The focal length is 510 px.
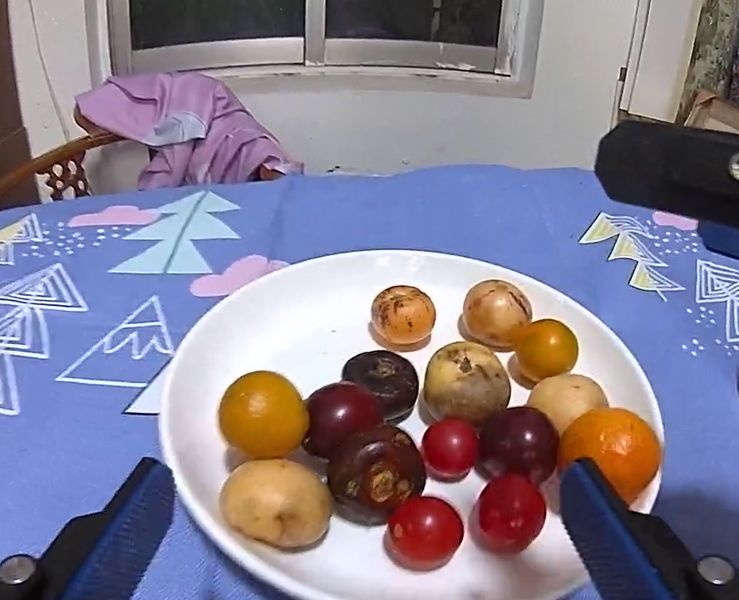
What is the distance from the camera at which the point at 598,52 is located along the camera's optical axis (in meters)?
1.222

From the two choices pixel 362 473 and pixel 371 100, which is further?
pixel 371 100

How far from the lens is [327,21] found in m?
1.231

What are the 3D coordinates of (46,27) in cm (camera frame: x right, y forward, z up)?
(-81.9, 97.7, 71.2)

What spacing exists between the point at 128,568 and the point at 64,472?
0.185m

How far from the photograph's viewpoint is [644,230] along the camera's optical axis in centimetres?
46.9

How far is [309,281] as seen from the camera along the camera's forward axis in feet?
1.088

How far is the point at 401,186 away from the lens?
1.698 ft

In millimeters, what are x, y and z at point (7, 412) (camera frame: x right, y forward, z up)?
(-224, 254, -67)

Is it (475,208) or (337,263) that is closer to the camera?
(337,263)

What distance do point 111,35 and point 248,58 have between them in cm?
40.2

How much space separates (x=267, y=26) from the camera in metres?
1.236

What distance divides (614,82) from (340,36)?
0.792 metres

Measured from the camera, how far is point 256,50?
1.256m

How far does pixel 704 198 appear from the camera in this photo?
8.2cm

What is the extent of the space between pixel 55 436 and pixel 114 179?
1142mm

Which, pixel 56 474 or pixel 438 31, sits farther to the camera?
pixel 438 31
